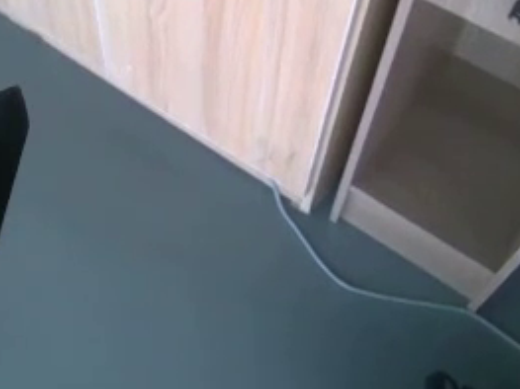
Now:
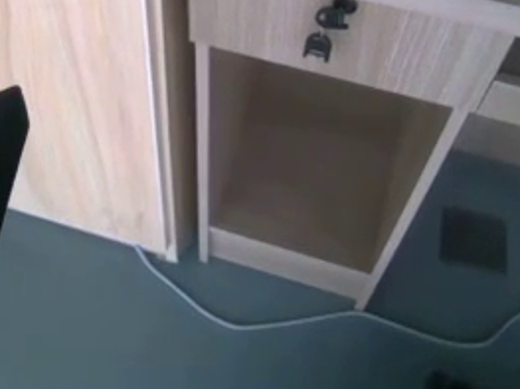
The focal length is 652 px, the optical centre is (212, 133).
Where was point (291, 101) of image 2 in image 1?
[458, 97]
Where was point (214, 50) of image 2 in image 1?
[418, 1]
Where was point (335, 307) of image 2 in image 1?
[448, 299]
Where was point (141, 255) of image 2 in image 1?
[277, 198]
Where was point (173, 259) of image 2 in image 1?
[305, 209]
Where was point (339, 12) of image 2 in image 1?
out of view
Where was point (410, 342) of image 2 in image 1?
[516, 356]
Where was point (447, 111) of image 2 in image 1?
out of view
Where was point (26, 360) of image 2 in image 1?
[154, 256]
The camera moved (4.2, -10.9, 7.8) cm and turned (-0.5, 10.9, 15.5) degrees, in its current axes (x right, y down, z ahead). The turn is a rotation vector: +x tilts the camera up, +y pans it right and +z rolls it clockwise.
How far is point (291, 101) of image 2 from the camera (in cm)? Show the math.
Match in image 1: (458, 97)
Lens distortion: small
With the camera's turn undone = (458, 97) rotated by (0.5, -10.9, -15.5) degrees = (308, 48)
Parallax in y = 48 − 101 = -53 px
Pixels from centre = 48 − 133 = -85 px
Depth = (focal length × move down − pixels from centre × move ahead) ÷ parallax = (652 × (-10.9) − (-85) × 7.8) ÷ (-53) = (-7106.8 − (-663)) ÷ (-53) = -6443.8 ÷ (-53) = 121.6 cm
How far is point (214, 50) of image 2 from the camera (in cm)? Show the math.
Match in image 1: (418, 1)
Lens distortion: small
With the camera's turn undone = (418, 1) rotated by (0.5, -10.9, -15.5) degrees = (248, -32)
Parallax in y = -32 − 50 = -82 px
Pixels from centre = -32 − 133 = -165 px
Depth = (focal length × move down − pixels from centre × move ahead) ÷ parallax = (652 × (-10.9) − (-165) × 7.8) ÷ (-82) = (-7106.8 − (-1287)) ÷ (-82) = -5819.8 ÷ (-82) = 71.0 cm
